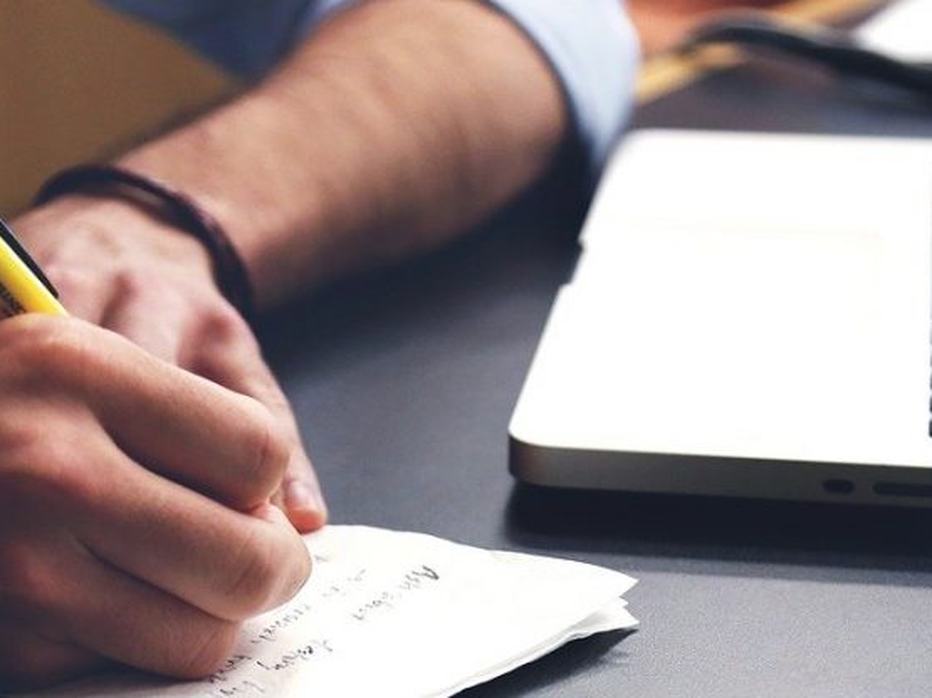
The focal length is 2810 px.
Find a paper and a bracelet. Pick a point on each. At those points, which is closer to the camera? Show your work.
Paper: pixel (356, 651), depth ≈ 53.0 cm
Bracelet: pixel (167, 212), depth ≈ 72.4 cm
Comparison: 53.0 < 72.4
Answer: paper
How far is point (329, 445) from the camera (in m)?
0.644
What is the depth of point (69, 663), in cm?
52.4
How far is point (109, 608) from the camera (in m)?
0.516
